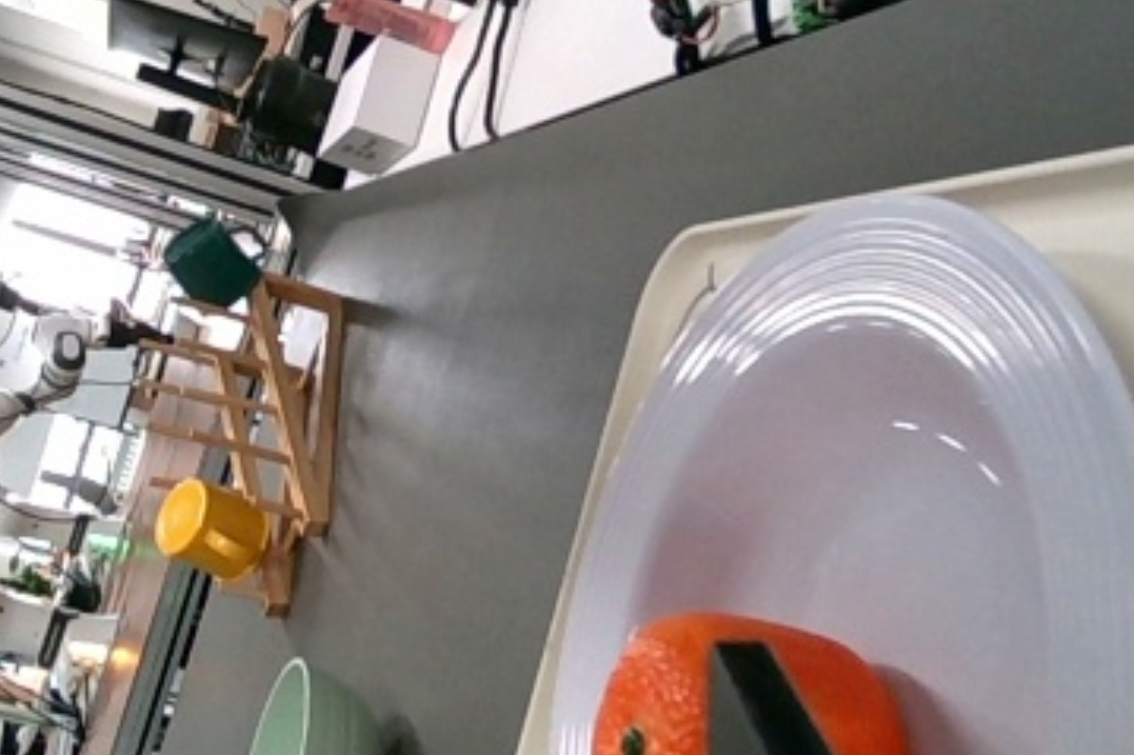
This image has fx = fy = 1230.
Since the plate located at x=886, y=453 won't move, the yellow cup must go to the right in the image to meet it.
the depth move for the plate located at x=886, y=453 to reach the yellow cup, relative to the camera, is farther
